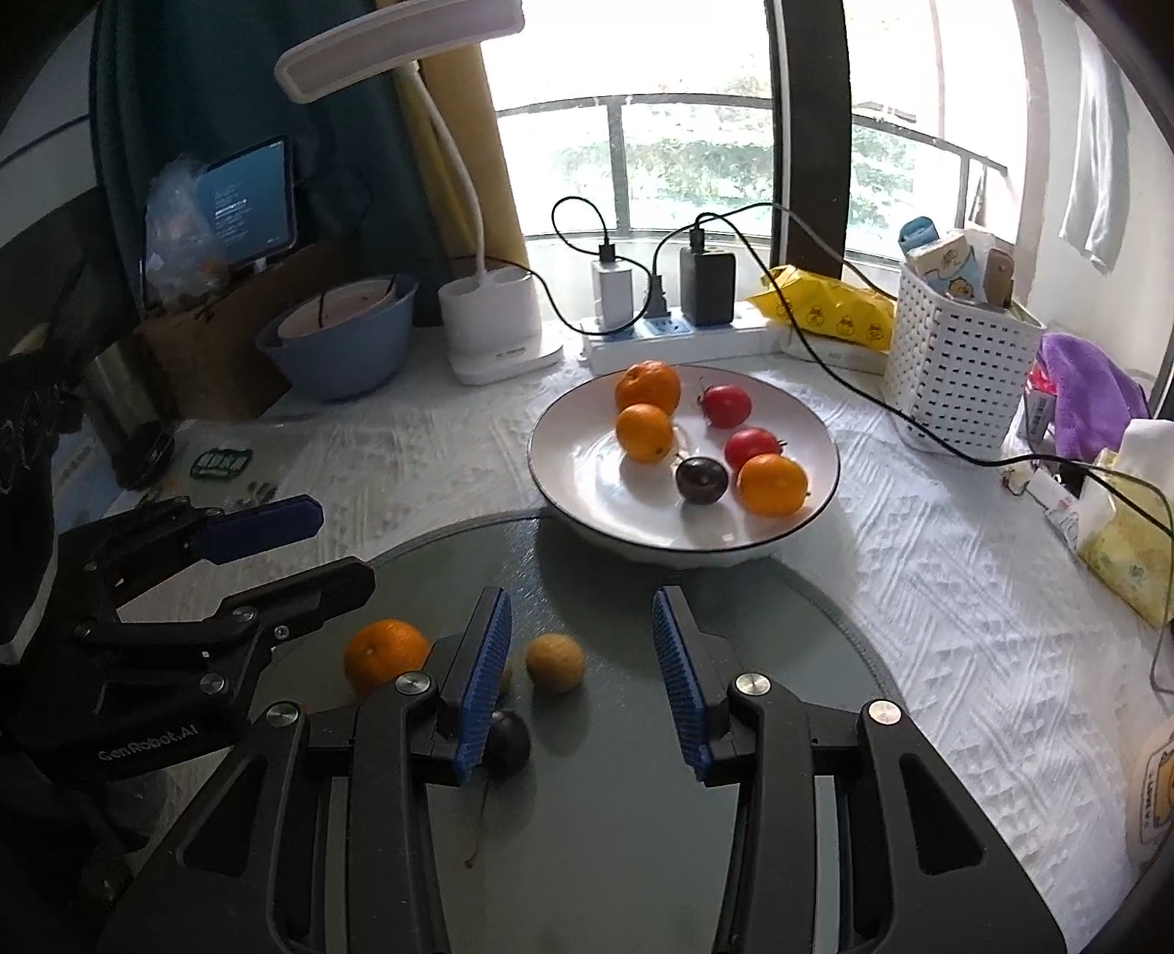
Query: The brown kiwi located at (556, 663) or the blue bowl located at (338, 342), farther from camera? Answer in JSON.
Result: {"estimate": "blue bowl"}
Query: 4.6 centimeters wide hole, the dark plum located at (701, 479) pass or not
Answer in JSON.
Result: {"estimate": true}
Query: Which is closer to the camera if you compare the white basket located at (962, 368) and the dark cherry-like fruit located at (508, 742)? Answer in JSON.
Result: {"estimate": "dark cherry-like fruit"}
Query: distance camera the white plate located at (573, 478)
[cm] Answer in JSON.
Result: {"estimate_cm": 26.1}
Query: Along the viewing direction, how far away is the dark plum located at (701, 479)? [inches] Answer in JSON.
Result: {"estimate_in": 8.8}
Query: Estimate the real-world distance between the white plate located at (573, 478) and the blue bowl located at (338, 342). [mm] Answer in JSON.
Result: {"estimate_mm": 233}
